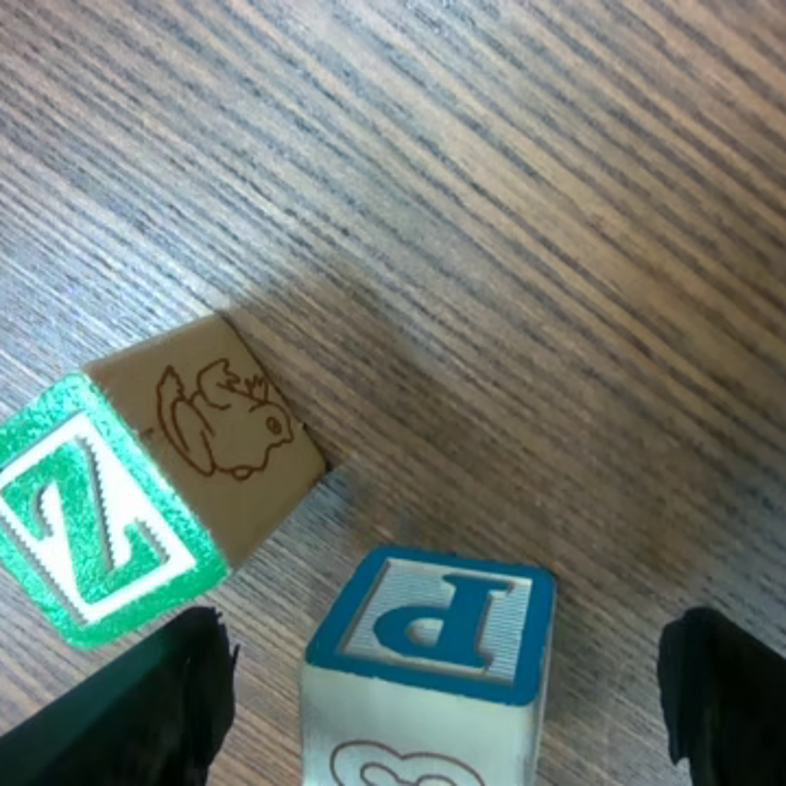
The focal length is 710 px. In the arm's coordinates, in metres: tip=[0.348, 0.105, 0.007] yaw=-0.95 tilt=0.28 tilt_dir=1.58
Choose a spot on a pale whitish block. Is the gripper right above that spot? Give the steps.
Pale whitish block: at (424, 673)
Going straight down, the gripper lands at: (450, 645)
Gap right in the image: about -0.001 m
Gap up in the image: about 0.004 m
Image right, in the arm's axes = (cos(yaw), sin(yaw)) = (cos(-0.95), sin(-0.95)) = (0.582, -0.813)
Image up, in the arm's axes = (-sin(yaw), cos(yaw)) = (0.813, 0.582)
Move = gap right * image right + gap up * image up = -0.001 * (0.582, -0.813) + 0.004 * (0.813, 0.582) = (0.003, 0.003) m
New position = tip + move = (0.348, 0.105) + (0.003, 0.003) = (0.351, 0.108) m
Distance to move = sqrt(0.003^2 + 0.003^2) = 0.004 m
Lined up (within 0.02 m)? 0.004 < 0.02, so yes
